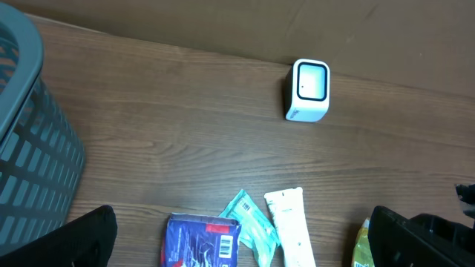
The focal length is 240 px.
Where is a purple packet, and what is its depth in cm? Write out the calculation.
Location: (200, 244)
Endpoints: (164, 239), (238, 245)
Span in pixels = sqrt((238 - 164)**2 + (245 - 239)**2) = 74 px
True span ~ 11.7 cm
Depth = focal length * true span / span in pixels = 240 * 11.7 / 74 = 37.9 cm
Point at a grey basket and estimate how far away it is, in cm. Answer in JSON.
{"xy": [41, 147], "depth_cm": 27.8}
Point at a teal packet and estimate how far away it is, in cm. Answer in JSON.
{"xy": [260, 237], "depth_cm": 43.3}
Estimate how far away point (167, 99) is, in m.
0.532
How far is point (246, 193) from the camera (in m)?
0.474
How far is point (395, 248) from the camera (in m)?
0.073
